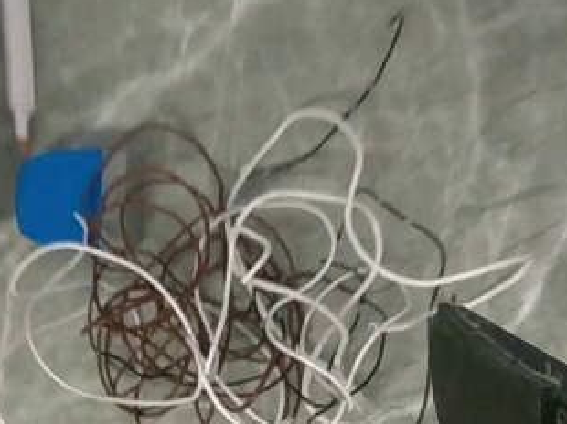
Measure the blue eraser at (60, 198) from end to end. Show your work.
Real span ≈ 4.0 cm
Edges: (60, 148), (60, 240)
Span in the image = 240 − 148 = 92 px
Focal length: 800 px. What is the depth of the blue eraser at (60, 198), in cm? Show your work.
Distance = focal length × real span / span in the image = 800 × 4.0 / 92 = 34.8 cm
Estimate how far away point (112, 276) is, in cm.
35.9
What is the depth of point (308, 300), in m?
0.340
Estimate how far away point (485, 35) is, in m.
0.333
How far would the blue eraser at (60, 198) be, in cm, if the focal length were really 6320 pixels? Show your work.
Distance = focal length × real span / span in the image = 6320 × 4.0 / 92 = 274.8 cm
